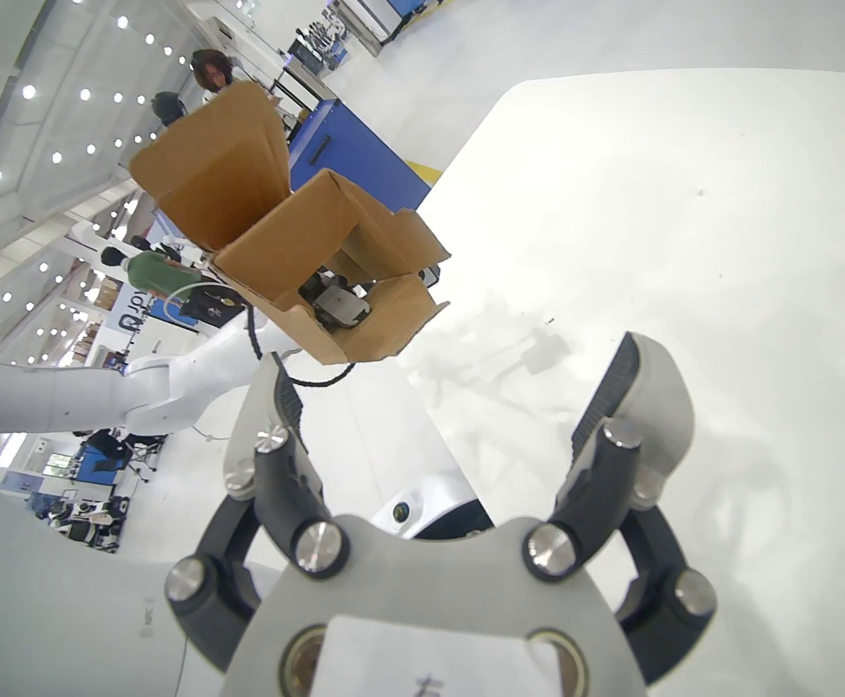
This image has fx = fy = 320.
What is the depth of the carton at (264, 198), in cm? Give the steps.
Real size: about 15.4 cm
Edge pixels: (175, 122), (418, 330)
Size in the image = sqrt((418 - 175)^2 + (330 - 122)^2) = 320 px
Depth = focal length * real size / size in the image = 320 * 15.4 / 320 = 15.4 cm
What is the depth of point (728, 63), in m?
1.079
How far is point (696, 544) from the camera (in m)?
0.230
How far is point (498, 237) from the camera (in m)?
0.513
